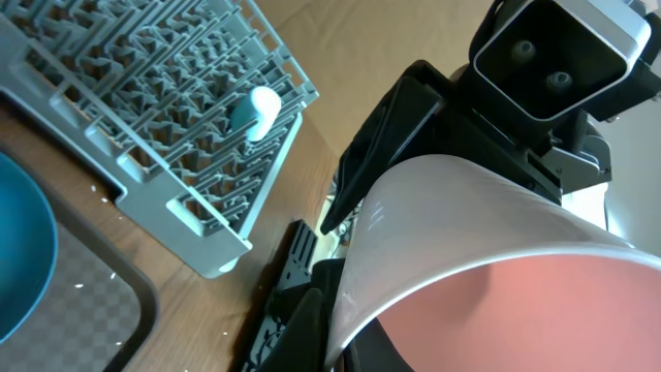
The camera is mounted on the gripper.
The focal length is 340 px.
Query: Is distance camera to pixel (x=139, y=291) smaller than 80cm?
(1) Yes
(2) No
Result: 1
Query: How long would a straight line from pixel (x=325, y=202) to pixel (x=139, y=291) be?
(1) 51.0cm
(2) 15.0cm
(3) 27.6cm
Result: 1
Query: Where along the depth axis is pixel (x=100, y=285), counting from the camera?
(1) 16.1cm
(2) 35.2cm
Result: 2
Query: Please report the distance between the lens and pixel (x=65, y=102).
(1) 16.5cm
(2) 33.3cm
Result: 2
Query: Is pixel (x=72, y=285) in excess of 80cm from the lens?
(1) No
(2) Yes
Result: 1
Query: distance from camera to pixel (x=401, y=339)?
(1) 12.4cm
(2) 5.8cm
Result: 1
